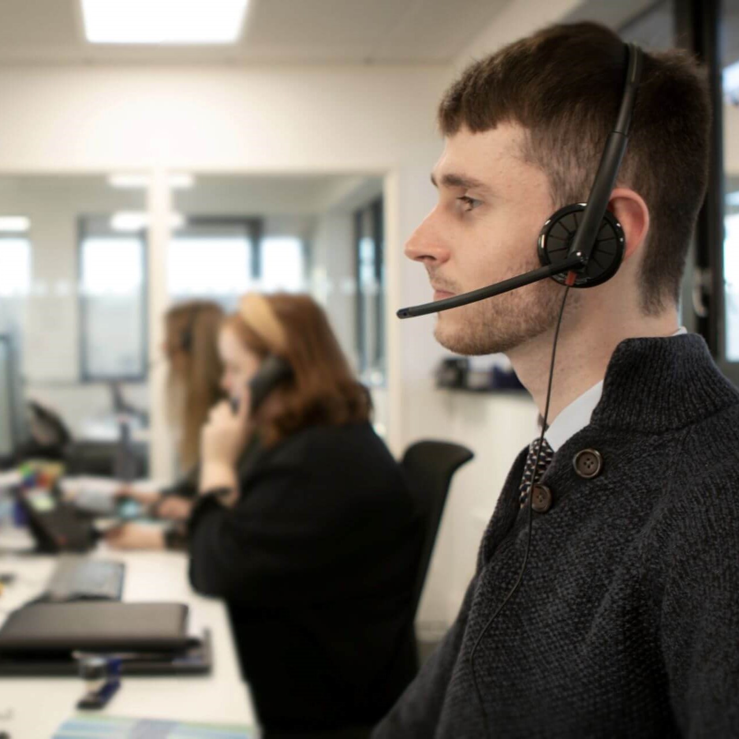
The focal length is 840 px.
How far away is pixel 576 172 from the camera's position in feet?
2.19

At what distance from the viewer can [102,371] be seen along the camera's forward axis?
2.60 meters

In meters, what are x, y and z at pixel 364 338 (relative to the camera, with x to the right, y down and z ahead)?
(-0.02, -0.11, 2.91)

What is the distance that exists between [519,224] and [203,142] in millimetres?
1947

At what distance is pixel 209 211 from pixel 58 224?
1.62 m

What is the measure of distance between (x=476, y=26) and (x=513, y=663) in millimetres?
971

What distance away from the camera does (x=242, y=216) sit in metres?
2.91

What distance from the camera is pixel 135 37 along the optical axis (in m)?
0.96

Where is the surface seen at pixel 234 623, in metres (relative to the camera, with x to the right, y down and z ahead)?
(-0.21, 0.40, 1.34)

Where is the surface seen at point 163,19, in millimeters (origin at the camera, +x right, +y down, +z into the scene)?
(-251, -425, 1024)

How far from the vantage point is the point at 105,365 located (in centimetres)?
263

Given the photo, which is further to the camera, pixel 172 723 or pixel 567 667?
pixel 172 723

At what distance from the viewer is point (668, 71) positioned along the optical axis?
68 cm

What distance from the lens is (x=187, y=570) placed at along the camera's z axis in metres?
1.46

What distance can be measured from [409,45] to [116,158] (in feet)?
3.67

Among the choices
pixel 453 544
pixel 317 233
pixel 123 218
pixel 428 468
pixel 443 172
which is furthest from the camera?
pixel 317 233

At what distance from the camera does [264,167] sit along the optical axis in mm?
2762

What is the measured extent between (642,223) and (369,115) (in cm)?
159

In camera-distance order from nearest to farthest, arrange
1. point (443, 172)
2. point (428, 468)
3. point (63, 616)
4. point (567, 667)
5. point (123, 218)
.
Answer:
point (567, 667) < point (443, 172) < point (63, 616) < point (428, 468) < point (123, 218)

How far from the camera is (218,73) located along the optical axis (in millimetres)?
1451

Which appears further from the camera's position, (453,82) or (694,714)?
(453,82)

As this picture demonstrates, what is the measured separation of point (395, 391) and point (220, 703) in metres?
2.14

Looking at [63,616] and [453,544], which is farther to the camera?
[453,544]
